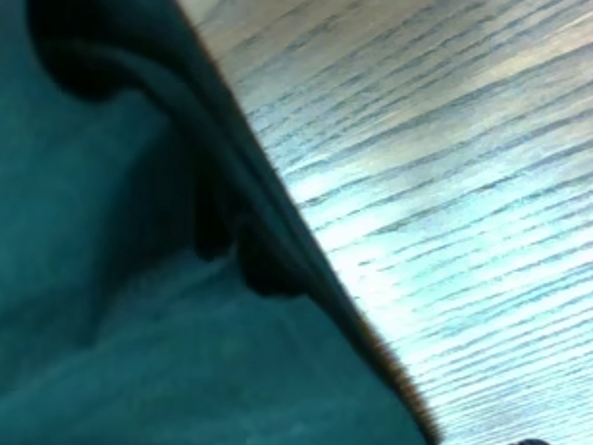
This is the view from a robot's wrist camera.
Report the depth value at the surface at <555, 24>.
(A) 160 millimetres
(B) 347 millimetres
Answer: (A)
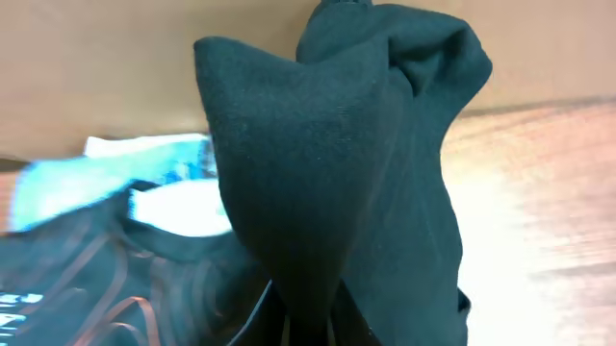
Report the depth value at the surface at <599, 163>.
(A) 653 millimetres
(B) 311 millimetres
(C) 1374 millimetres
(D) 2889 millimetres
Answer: (B)
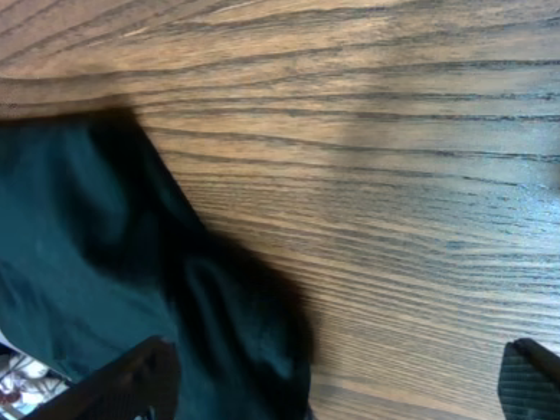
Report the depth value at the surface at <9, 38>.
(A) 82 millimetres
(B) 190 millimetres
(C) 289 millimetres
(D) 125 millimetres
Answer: (B)
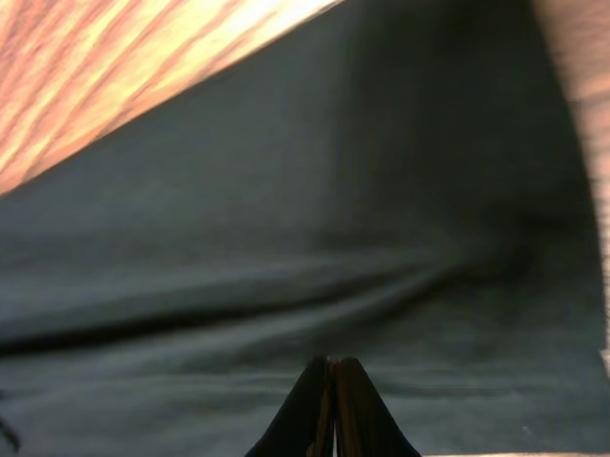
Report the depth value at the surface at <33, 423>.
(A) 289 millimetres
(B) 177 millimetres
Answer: (A)
